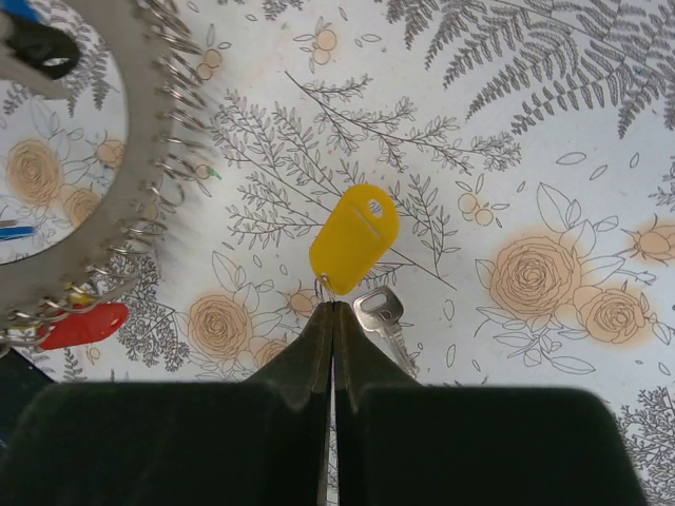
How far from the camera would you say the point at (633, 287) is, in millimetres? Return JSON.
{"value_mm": 192}
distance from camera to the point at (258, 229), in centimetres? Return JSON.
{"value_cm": 22.5}
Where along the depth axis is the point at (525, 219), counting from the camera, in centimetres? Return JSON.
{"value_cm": 19.7}
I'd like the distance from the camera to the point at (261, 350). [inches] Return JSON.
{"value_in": 9.4}
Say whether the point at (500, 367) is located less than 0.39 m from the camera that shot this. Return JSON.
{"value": true}
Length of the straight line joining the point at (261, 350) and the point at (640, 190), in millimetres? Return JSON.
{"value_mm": 206}
